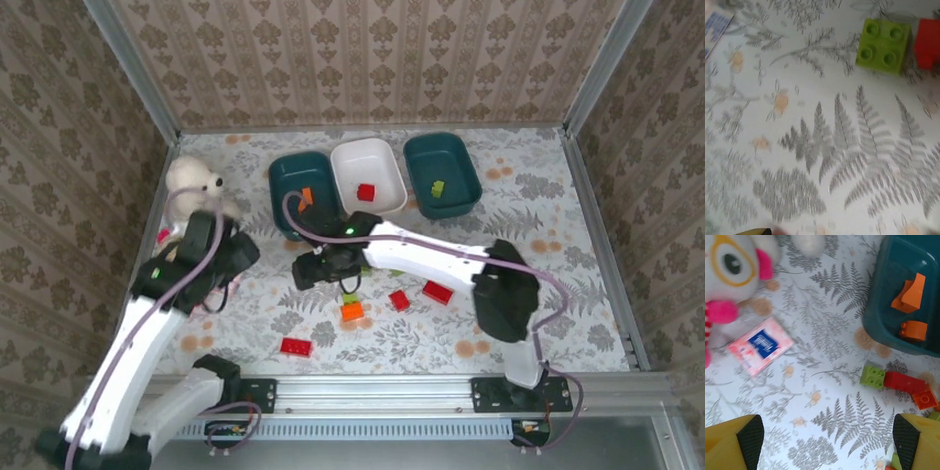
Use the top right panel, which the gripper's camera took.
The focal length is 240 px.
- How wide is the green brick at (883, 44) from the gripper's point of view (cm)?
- Around 3.2 cm, I'd say.
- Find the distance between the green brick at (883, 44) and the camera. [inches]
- Around 6.2 in.
